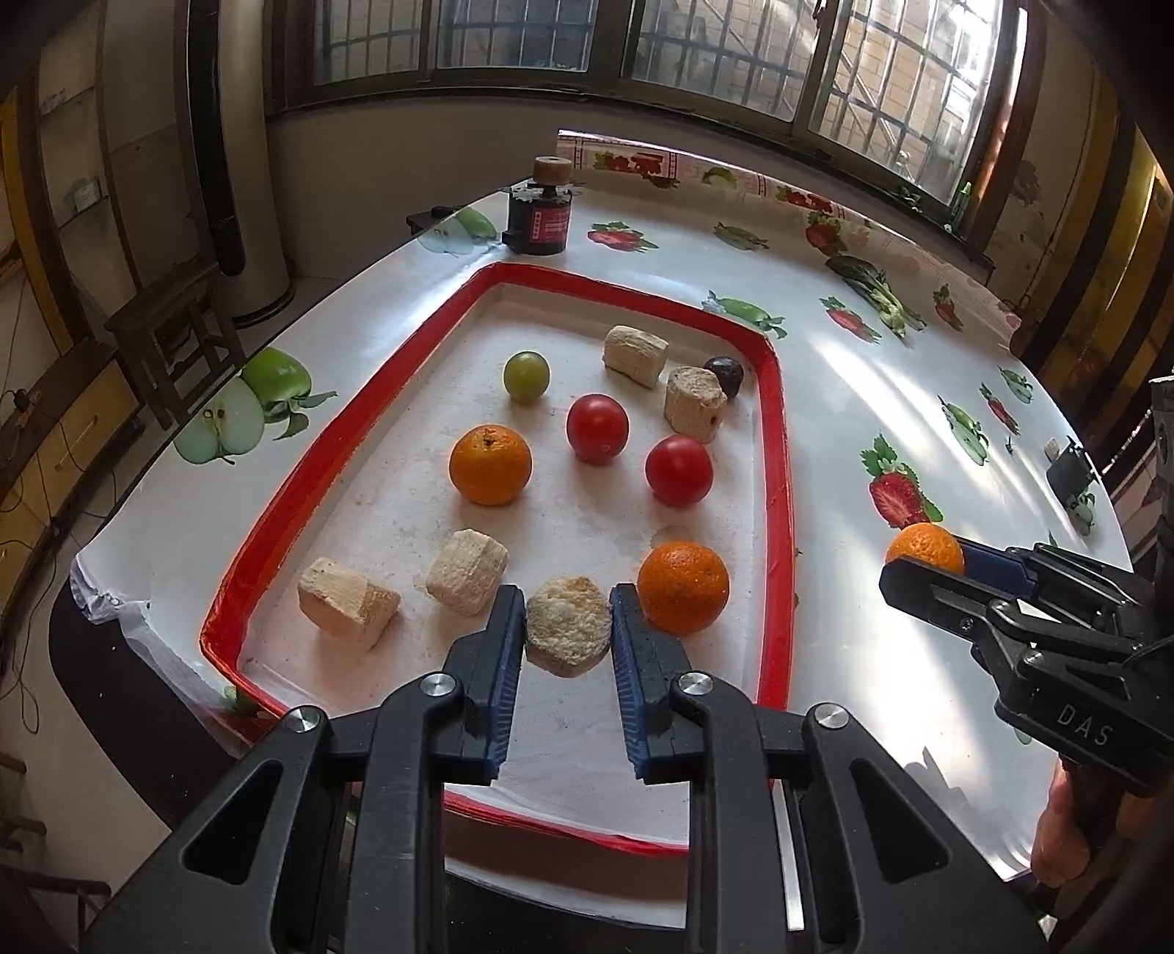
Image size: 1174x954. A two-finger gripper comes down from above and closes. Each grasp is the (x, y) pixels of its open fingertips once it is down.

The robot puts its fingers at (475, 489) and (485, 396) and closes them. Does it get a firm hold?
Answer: No

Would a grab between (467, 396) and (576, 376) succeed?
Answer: Yes

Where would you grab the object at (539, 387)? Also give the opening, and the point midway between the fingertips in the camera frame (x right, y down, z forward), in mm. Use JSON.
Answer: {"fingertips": [[483, 385], [568, 392]], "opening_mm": 47, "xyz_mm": [-21, -51, 244]}

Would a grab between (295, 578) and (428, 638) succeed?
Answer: Yes

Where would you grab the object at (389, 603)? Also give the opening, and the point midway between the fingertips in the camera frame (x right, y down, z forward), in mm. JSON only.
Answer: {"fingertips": [[301, 652], [410, 567]], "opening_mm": 57, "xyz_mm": [-80, 49, 155]}

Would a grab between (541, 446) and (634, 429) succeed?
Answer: Yes

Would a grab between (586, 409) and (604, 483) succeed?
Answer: Yes

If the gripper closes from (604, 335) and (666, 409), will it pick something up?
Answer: No

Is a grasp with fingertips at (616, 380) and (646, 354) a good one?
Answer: Yes

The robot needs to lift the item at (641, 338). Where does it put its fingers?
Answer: [[589, 356], [671, 377]]

